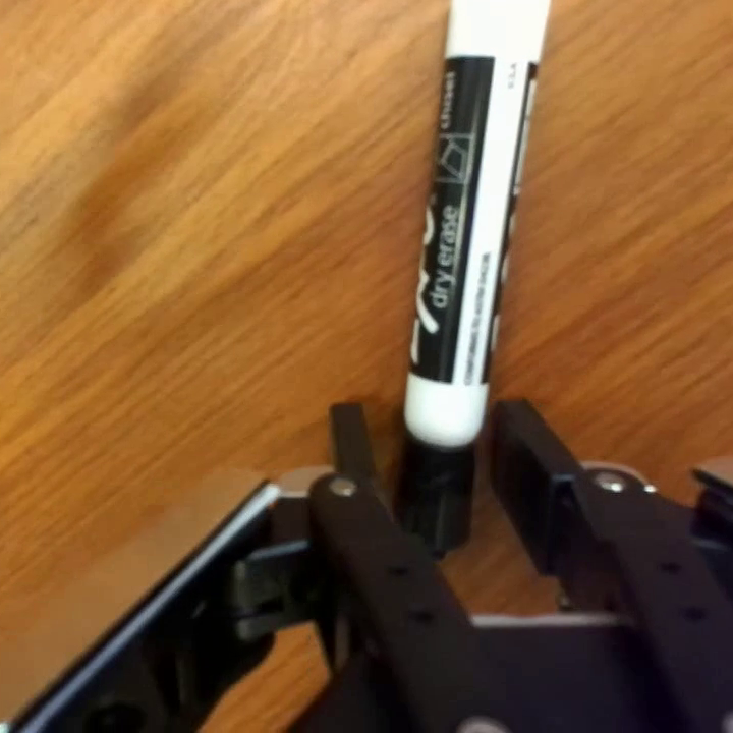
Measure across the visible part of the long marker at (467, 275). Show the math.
Real span ≈ 1.8 cm
Endpoints: (419, 269), (503, 281)
Apparent span = √((503 - 419)² + (281 - 269)²) = 85 px
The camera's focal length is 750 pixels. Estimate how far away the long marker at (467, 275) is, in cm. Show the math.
Depth = focal length × real span / apparent span = 750 × 1.8 / 85 = 15.9 cm
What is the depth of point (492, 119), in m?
0.149
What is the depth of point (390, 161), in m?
0.165
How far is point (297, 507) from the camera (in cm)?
12.1
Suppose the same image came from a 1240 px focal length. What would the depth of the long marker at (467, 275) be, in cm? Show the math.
Depth = focal length × real span / apparent span = 1240 × 1.8 / 85 = 26.3 cm
